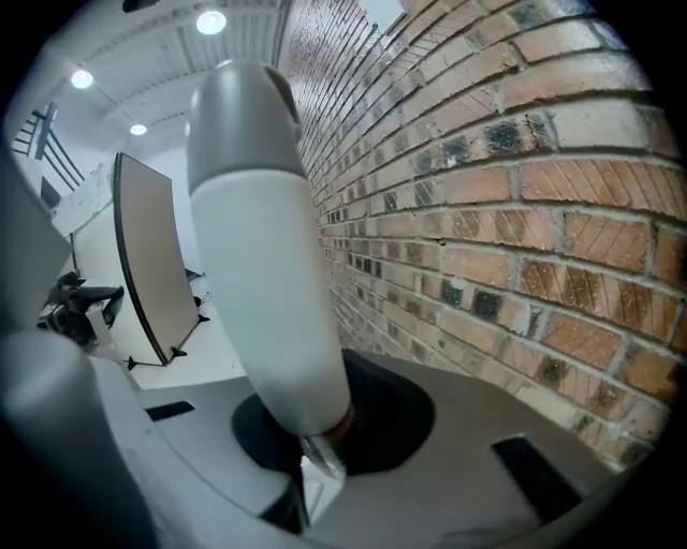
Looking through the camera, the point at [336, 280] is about 83.6 cm away.
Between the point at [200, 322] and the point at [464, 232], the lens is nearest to the point at [464, 232].
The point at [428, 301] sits 30.7 cm from the camera.
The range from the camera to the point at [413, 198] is 29.1 cm.
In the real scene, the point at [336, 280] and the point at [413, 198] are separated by 60.0 cm, point to point.
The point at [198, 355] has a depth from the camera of 106.6 cm.
